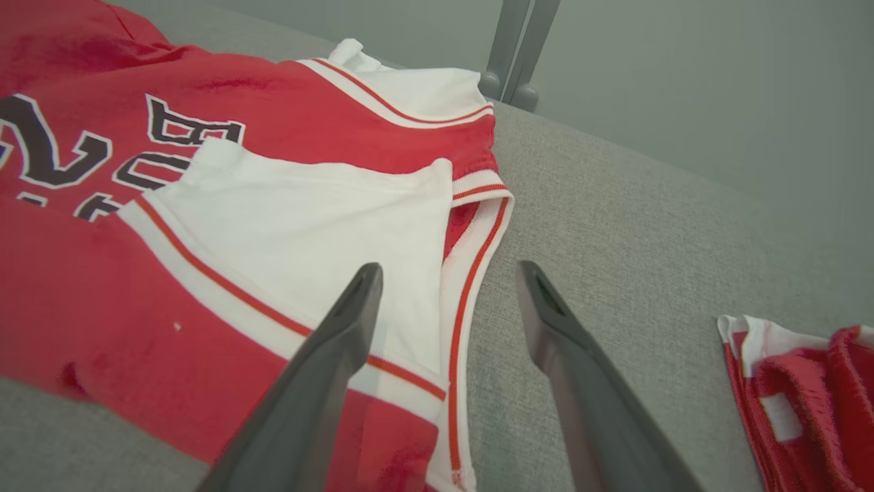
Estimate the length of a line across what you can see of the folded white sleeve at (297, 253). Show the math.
Real size: about 11.0 cm
Opposite edges: (192, 244), (440, 266)
Size in the image = sqrt((440 - 192)^2 + (266 - 244)^2) = 249 px
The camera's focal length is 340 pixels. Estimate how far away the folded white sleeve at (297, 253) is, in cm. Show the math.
Distance from the camera = focal length * real size / size in the image = 340 * 11.0 / 249 = 15.0 cm
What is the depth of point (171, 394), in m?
0.117
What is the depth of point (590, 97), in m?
0.536
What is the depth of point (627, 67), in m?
0.485
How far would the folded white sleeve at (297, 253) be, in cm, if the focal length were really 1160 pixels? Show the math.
Distance from the camera = focal length * real size / size in the image = 1160 * 11.0 / 249 = 51.2 cm
